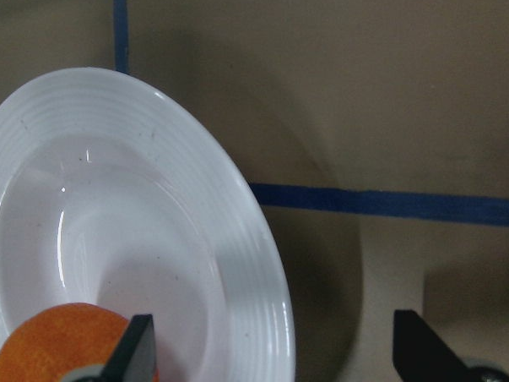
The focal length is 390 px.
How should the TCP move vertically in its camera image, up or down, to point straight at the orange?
Down

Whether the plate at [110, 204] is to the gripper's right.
Nope

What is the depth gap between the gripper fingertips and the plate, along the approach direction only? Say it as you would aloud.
Two inches

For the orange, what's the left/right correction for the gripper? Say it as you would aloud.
Left four inches

